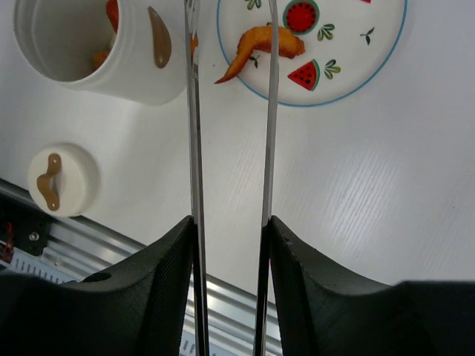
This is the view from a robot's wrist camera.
(1) Which way should the round white lid slide to reach the nearer side edge of the photo, right or left?
Solution: Left.
(2) If this photo were printed mirror-reversed across a two-page spread, which page would the round white lid be on, right or left?
Solution: Right.
